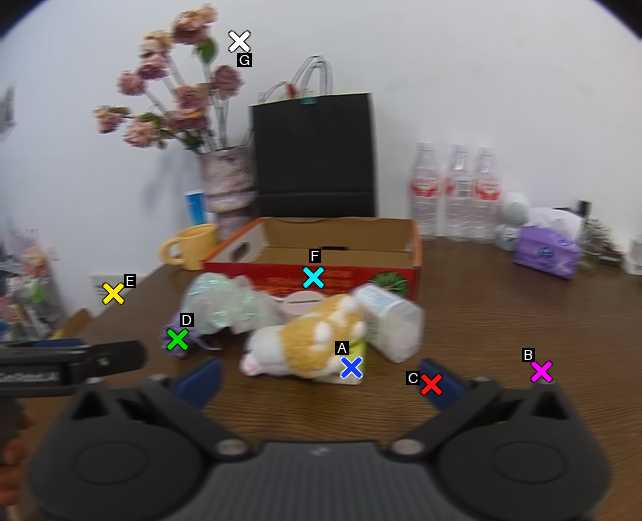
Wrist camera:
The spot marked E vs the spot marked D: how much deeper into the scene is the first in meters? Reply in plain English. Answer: 0.777 m farther.
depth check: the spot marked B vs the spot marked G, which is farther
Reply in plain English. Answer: The farther one is the spot marked G.
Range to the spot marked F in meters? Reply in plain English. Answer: The camera is 0.414 m from the spot marked F.
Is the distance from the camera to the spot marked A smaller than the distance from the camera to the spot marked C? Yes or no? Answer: No
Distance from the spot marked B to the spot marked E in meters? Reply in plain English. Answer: approx 1.456 m
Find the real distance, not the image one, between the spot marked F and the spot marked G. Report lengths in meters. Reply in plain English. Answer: They're about 0.665 m apart.
